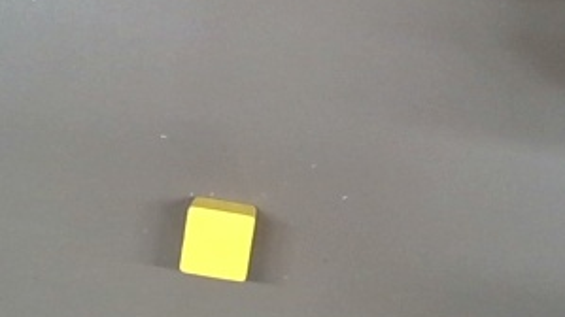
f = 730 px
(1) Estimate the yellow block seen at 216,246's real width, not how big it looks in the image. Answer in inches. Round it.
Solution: Just about 2 in.
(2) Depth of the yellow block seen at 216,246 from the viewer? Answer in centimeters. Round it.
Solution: Around 53 cm.
